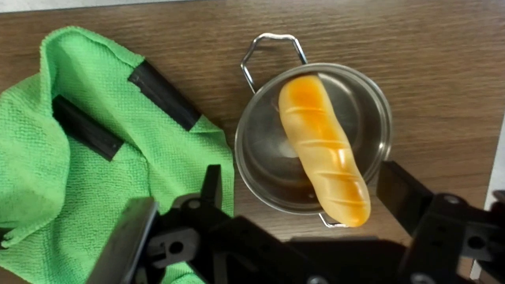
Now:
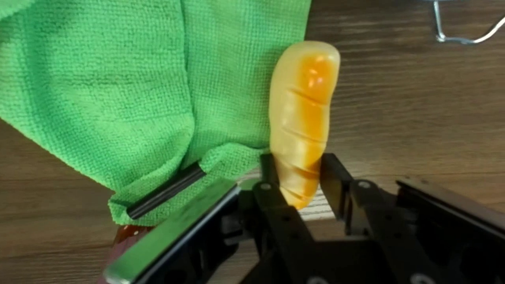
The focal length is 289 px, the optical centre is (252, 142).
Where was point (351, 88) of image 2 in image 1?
hidden
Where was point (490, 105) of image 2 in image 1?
hidden
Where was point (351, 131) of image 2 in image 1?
hidden
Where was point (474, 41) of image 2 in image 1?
hidden
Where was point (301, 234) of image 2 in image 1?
on the gripper
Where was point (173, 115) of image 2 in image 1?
hidden
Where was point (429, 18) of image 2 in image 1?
hidden
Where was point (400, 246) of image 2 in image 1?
on the gripper
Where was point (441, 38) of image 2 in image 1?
hidden
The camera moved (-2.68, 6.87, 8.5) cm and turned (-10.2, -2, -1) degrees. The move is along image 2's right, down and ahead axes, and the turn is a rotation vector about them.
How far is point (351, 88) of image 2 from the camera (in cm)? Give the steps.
In image 1: hidden, so can't triangulate
Depth ≈ 16.3 cm
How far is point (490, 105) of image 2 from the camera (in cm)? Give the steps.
In image 1: hidden, so can't triangulate
Depth ≈ 16.9 cm
